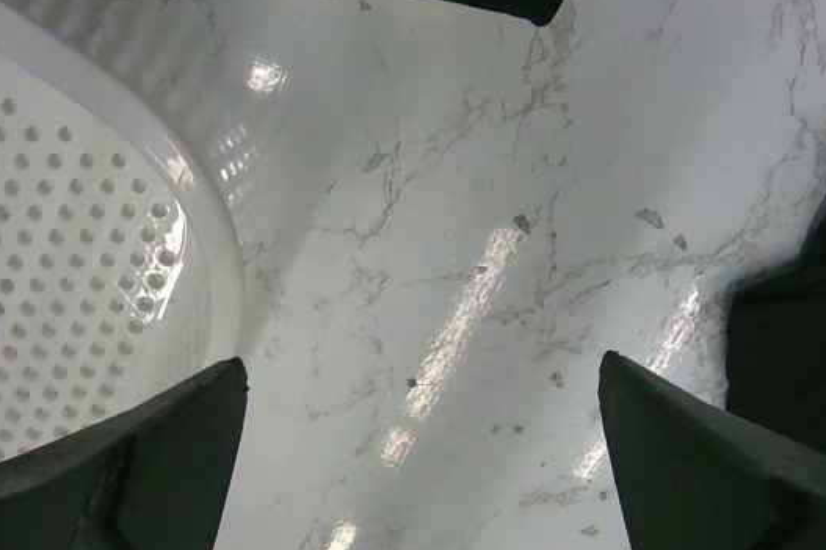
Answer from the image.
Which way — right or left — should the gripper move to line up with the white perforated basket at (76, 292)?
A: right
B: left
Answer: B
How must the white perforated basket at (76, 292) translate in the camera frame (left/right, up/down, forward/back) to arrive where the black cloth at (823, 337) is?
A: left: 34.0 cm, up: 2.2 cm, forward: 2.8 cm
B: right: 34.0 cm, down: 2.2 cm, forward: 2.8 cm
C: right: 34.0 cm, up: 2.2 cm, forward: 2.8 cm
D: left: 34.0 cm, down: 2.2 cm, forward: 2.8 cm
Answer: B
